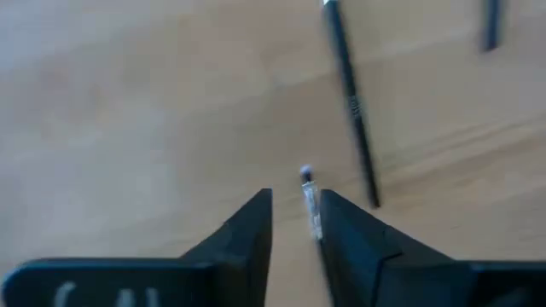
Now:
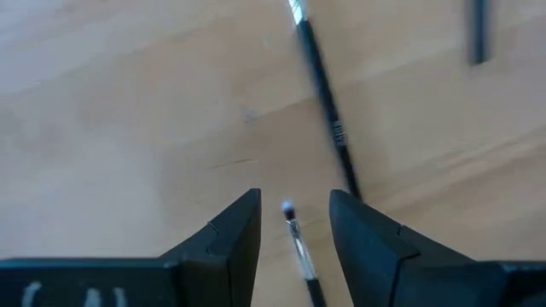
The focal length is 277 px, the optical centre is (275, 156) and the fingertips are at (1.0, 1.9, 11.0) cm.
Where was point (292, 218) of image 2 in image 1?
[309, 181]
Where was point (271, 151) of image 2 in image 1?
[294, 119]
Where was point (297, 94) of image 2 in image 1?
[321, 68]
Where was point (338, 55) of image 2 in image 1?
[361, 34]
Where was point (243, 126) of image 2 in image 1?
[270, 95]
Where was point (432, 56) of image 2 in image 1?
[448, 40]
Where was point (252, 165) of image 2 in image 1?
[276, 130]
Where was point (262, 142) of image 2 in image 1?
[286, 110]
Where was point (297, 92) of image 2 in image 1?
[321, 66]
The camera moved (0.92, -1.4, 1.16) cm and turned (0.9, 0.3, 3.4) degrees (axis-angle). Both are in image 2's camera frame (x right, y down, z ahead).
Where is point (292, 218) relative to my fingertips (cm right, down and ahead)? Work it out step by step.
Same point in image 1: (309, 181)
Lens distortion: small
Without the rotation = (309, 181) rotated by (-0.9, -0.3, -3.4) degrees = (309, 183)
Shift in y = 183 - 218 = -35 px
Pixels from centre = 183 - 156 = 27 px
Depth = (focal length * move down - pixels from centre * move ahead) / shift = (277 * (-1.4) - 27 * 1.16) / (-35) = (-387.8 - 31.32) / (-35) = -419.12 / (-35) = 12.0 cm
Right of the camera = (x - centre x) * depth / focal length = (292 - 275) * 12.0 / 277 = 0.7 cm
Down from the camera = (y - centre y) * depth / focal length = (218 - 156) * 12.0 / 277 = 2.7 cm
From the fingertips = (right, down, depth) - fingertips = (0.7, 2.7, 12.0) - (1.0, 1.9, 11.0) = (-0.3, 0.8, 1.0) cm
Is that point where the fingertips would close? maybe
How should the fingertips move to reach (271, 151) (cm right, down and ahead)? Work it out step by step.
Same point in image 1: (294, 119)
Lens distortion: small
Without the rotation = (294, 119) rotated by (-0.9, -0.3, -3.4) degrees = (290, 122)
Shift in y = 122 - 151 = -29 px
Pixels from centre = 122 - 156 = -34 px
Depth = (focal length * move down - pixels from centre * move ahead) / shift = (277 * (-1.4) - (-34) * 1.16) / (-29) = (-387.8 - (-39.44)) / (-29) = -348.36 / (-29) = 12.0 cm
Right of the camera = (x - centre x) * depth / focal length = (271 - 275) * 12.0 / 277 = -0.2 cm
Down from the camera = (y - centre y) * depth / focal length = (151 - 156) * 12.0 / 277 = -0.2 cm
From the fingertips = (right, down, depth) - fingertips = (-0.2, -0.2, 12.0) - (1.0, 1.9, 11.0) = (-1.2, -2.1, 1.0) cm
Is that point where the fingertips would close? no
